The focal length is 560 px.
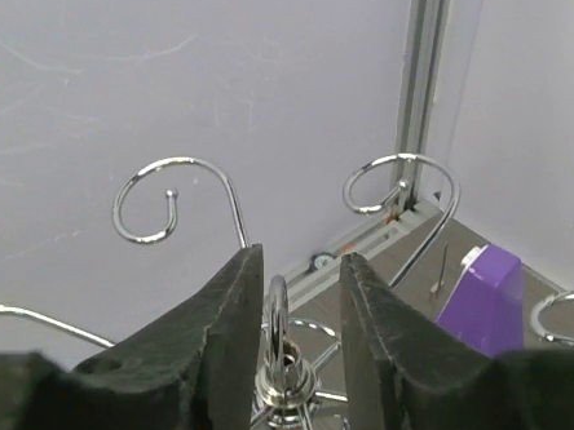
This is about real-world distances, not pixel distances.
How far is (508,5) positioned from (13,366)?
0.602m

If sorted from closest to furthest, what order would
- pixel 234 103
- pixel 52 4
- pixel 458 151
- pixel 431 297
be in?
1. pixel 52 4
2. pixel 234 103
3. pixel 431 297
4. pixel 458 151

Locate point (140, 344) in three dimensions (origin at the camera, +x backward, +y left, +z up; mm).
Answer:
(-86, 22, -19)

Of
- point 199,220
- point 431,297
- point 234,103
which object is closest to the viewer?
point 234,103

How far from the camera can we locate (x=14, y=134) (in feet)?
1.311

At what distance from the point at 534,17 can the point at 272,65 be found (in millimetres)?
260

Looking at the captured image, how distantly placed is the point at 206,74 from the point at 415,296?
335 millimetres

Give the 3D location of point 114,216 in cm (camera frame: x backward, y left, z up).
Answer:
(-48.0, 14.6, -0.1)

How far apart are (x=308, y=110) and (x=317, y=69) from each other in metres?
0.046

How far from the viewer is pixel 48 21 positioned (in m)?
0.373

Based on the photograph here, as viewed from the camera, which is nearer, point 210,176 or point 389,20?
point 210,176

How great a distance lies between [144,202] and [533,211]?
427mm

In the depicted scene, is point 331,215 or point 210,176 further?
point 331,215

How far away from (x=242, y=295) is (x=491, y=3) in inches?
21.53

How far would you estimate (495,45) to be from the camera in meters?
0.574

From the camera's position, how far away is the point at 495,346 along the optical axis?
0.409 m

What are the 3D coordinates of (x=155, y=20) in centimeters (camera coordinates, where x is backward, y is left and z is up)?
(-42.1, 9.9, 14.7)

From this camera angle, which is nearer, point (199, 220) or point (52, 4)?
point (52, 4)

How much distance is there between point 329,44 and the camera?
0.550 meters

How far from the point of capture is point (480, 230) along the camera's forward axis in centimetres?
70.3

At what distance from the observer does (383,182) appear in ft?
2.447

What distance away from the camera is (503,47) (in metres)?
0.567

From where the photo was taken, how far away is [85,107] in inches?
16.63
